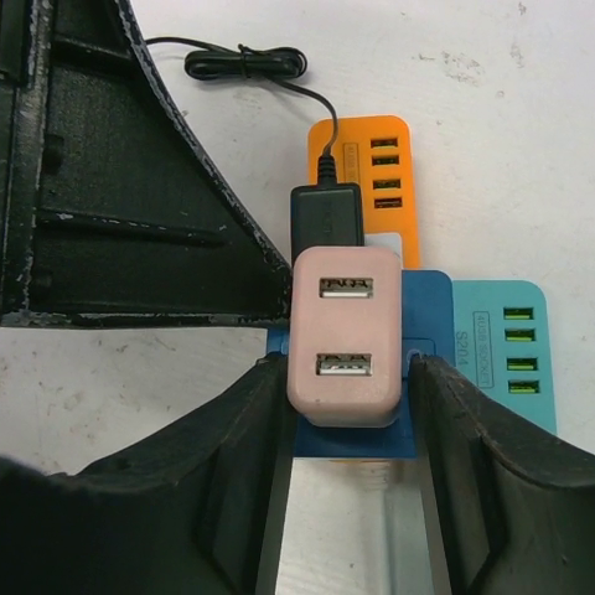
Operator: Which direction, left or right as seen in the image, should the teal power strip at <501, 306> be nudged to get it closer to the orange socket strip at <373, 145>?
Robot: left
Operator: If crop_x is updated from the orange socket strip at <373, 145>'s center x to the teal power strip at <501, 306>'s center x, does the crop move toward the left or right?
Robot: right
